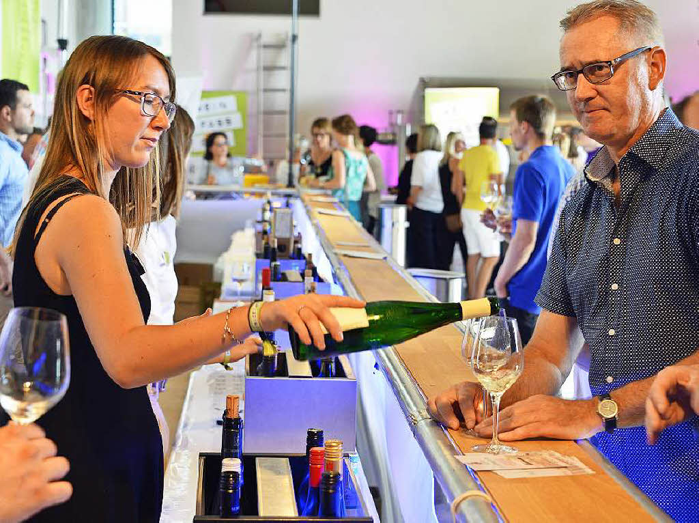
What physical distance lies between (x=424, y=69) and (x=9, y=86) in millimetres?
9948

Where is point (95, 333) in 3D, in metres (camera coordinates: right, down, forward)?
(-0.37, 0.10, 1.22)

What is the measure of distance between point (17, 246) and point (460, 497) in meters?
0.80

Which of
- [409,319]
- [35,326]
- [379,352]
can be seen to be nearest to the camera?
[35,326]

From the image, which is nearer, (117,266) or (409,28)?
(117,266)

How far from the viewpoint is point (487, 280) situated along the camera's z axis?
7160 millimetres

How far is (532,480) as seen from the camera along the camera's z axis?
44.0 inches

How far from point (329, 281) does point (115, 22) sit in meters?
11.2

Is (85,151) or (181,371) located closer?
(181,371)

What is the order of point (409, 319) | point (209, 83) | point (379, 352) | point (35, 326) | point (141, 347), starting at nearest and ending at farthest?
point (35, 326) → point (141, 347) → point (409, 319) → point (379, 352) → point (209, 83)

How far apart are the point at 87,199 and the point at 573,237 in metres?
1.00

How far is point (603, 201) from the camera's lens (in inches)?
67.7

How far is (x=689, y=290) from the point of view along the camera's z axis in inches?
61.0

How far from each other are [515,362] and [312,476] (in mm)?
374

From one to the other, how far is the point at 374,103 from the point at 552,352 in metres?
12.6

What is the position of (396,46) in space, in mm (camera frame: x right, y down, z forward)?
(782, -3590, 14109)

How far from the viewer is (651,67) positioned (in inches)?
66.2

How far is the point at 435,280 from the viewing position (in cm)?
464

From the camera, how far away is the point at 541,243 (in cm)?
431

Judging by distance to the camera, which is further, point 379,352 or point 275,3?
point 275,3

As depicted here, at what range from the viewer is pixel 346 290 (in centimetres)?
239

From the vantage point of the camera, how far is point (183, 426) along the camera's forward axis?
7.81 ft

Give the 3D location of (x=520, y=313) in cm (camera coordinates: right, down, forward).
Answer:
(86, 26, 424)
